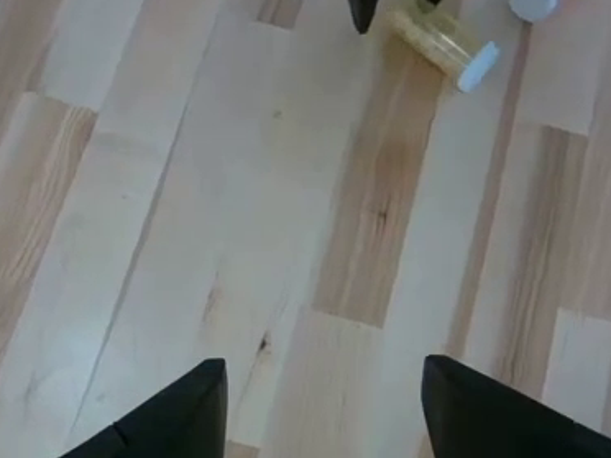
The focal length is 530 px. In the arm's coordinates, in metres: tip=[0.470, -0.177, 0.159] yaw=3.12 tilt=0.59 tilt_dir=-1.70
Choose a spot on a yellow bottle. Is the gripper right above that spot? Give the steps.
Yellow bottle: at (439, 41)
Going straight down, the gripper lands at: (275, 403)
Error right in the image ≈ 0.093 m
Error up in the image ≈ 0.203 m
Image right, in the arm's axes = (cos(yaw), sin(yaw)) = (cos(3.12), sin(3.12)) = (-1.000, 0.022)
Image up, in the arm's axes = (-sin(yaw), cos(yaw)) = (-0.022, -1.000)
Move = error right * image right + error up * image up = 0.093 * (-1.000, 0.022) + 0.203 * (-0.022, -1.000) = (-0.097, -0.201) m
Target = tip + move = (0.470, -0.177) + (-0.097, -0.201) = (0.373, -0.378) m
Distance to move = sqrt((-0.097)^2 + (-0.201)^2) = 0.223 m
Lined up (within 0.02 m)? 0.223 >= 0.02, so no
